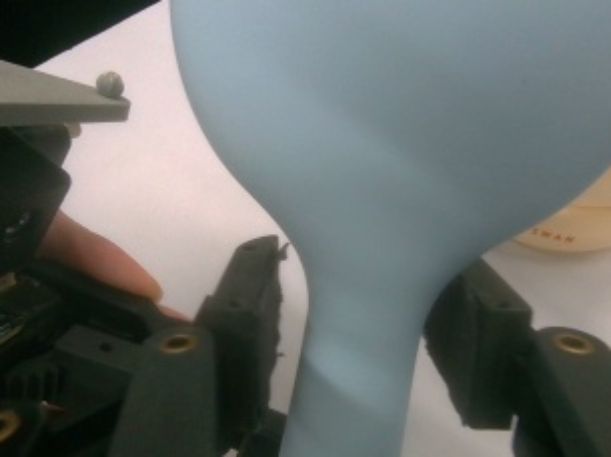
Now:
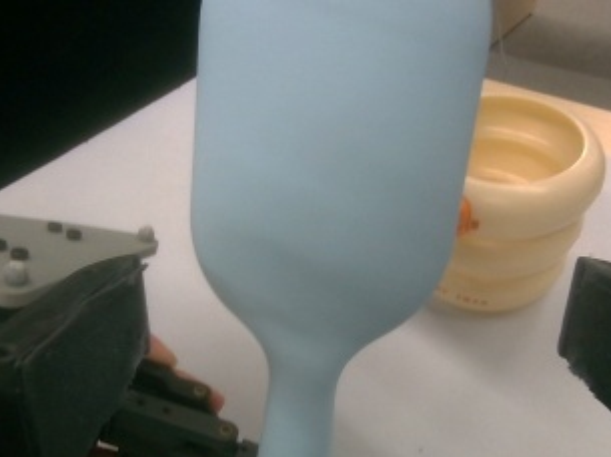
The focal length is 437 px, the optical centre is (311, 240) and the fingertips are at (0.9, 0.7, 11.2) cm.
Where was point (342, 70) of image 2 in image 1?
out of view
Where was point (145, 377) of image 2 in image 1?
[105, 309]
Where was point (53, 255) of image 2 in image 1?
out of view
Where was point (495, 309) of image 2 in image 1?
[579, 250]
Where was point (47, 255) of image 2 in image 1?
out of view
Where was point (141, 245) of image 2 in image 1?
[97, 99]
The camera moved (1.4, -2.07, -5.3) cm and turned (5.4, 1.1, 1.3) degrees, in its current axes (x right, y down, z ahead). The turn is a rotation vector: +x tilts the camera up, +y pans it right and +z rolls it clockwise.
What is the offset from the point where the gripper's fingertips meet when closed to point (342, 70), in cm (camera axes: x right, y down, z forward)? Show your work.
Match in image 1: out of view, so can't triangulate
Depth by eye ≈ 9.5 cm
Right of the camera = (x - centre x) × depth / focal length = (342 - 311) × 9.5 / 437 = 0.7 cm
Down from the camera = (y - centre y) × depth / focal length = (70 - 240) × 9.5 / 437 = -3.7 cm
Offset = (right, down, depth) - fingertips = (0.7, -3.7, 9.5) - (0.9, 0.7, 11.2) = (-0.2, -4.4, -1.7) cm
Between the fingers? no
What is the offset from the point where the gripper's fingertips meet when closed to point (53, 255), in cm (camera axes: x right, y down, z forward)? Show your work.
Match in image 1: out of view, so can't triangulate
Depth by eye ≈ 13.2 cm
Right of the camera = (x - centre x) × depth / focal length = (53 - 311) × 13.2 / 437 = -7.8 cm
Down from the camera = (y - centre y) × depth / focal length = (255 - 240) × 13.2 / 437 = 0.5 cm
Offset = (right, down, depth) - fingertips = (-7.8, 0.5, 13.2) - (0.9, 0.7, 11.2) = (-8.7, -0.2, 2.0) cm
Between the fingers? no
